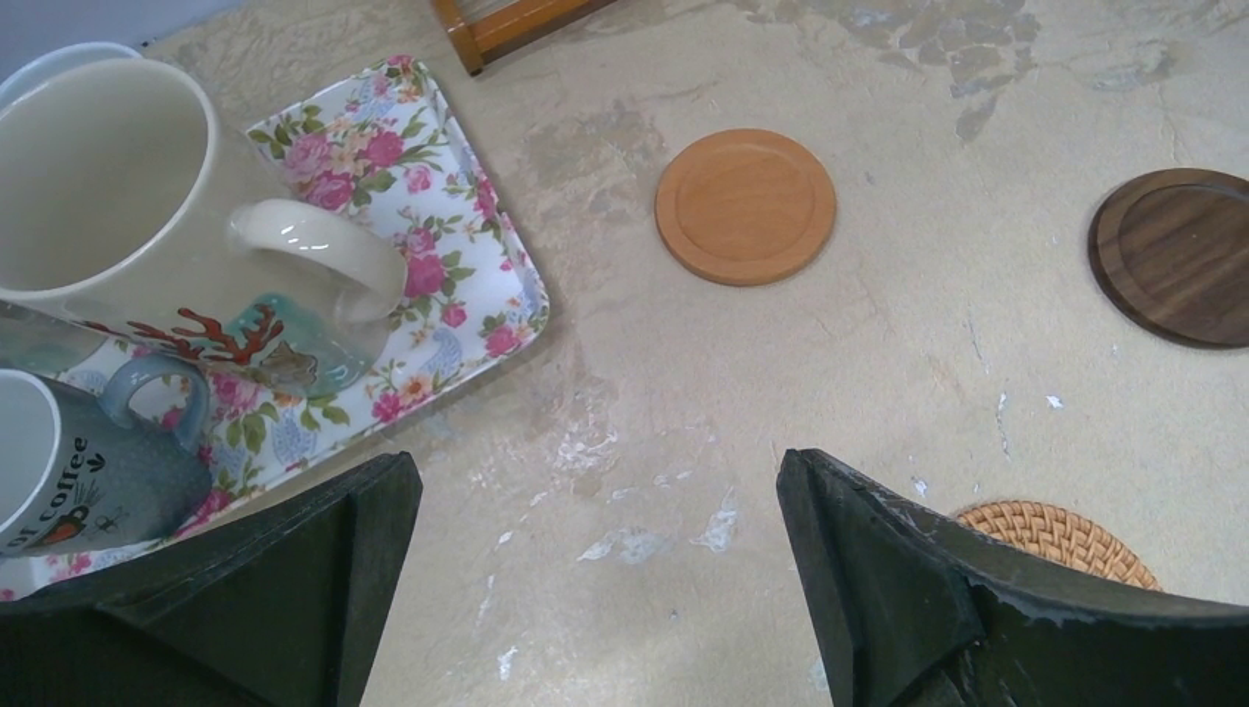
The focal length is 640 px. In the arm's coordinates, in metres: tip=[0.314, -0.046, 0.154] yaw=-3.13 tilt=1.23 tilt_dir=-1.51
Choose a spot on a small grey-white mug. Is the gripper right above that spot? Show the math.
Small grey-white mug: at (106, 479)
Going straight down, the gripper lands at: (662, 538)
Gap right in the picture ≈ -0.210 m
Gap up in the picture ≈ 0.017 m
Picture right, in the arm's axes = (cos(yaw), sin(yaw)) = (cos(-3.13), sin(-3.13)) = (-1.000, -0.012)
Picture up, in the arm's axes = (-sin(yaw), cos(yaw)) = (0.012, -1.000)
Move = gap right × picture right + gap up × picture up = -0.210 × (-1.000, -0.012) + 0.017 × (0.012, -1.000) = (0.210, -0.014) m
Target = tip + move = (0.314, -0.046) + (0.210, -0.014) = (0.524, -0.060) m
Length of the move = √(0.210² + (-0.014)²) = 0.210 m
Lined up (within 0.02 m)? 0.210 ≥ 0.02, so no
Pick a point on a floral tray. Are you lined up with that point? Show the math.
Floral tray: at (366, 146)
Going straight down, the gripper lands at: (662, 538)
Gap right in the picture ≈ -0.168 m
Gap up in the picture ≈ 0.223 m
Picture right, in the arm's axes = (cos(yaw), sin(yaw)) = (cos(-3.13), sin(-3.13)) = (-1.000, -0.012)
Picture up, in the arm's axes = (-sin(yaw), cos(yaw)) = (0.012, -1.000)
Move = gap right × picture right + gap up × picture up = -0.168 × (-1.000, -0.012) + 0.223 × (0.012, -1.000) = (0.171, -0.221) m
Target = tip + move = (0.314, -0.046) + (0.171, -0.221) = (0.485, -0.267) m
Length of the move = √(0.171² + (-0.221)²) = 0.279 m
Lined up (within 0.02 m)? 0.279 ≥ 0.02, so no
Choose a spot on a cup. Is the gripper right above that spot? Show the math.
Cup: at (167, 251)
Going straight down, the gripper lands at: (662, 538)
Gap right in the picture ≈ -0.137 m
Gap up in the picture ≈ 0.072 m
Picture right, in the arm's axes = (cos(yaw), sin(yaw)) = (cos(-3.13), sin(-3.13)) = (-1.000, -0.012)
Picture up, in the arm's axes = (-sin(yaw), cos(yaw)) = (0.012, -1.000)
Move = gap right × picture right + gap up × picture up = -0.137 × (-1.000, -0.012) + 0.072 × (0.012, -1.000) = (0.138, -0.070) m
Target = tip + move = (0.314, -0.046) + (0.138, -0.070) = (0.452, -0.116) m
Length of the move = √(0.138² + (-0.070)²) = 0.155 m
Lined up (within 0.02 m)? 0.155 ≥ 0.02, so no
